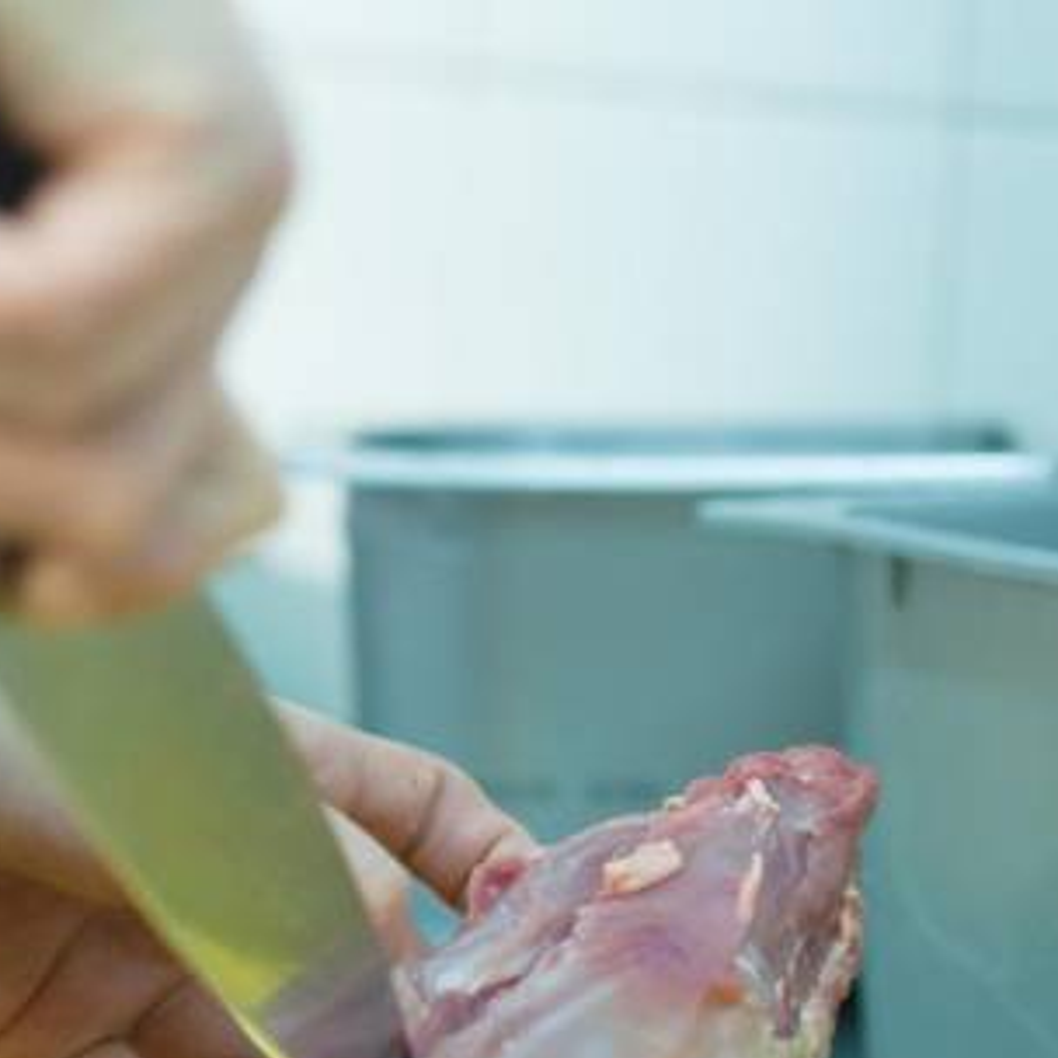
<question>Tell me the distance from the viewpoint to the plastic bin seen at (610, 600).
(A) 1.9 metres (B) 4.1 metres (C) 19.1 metres (D) 8.8 metres</question>
<answer>A</answer>
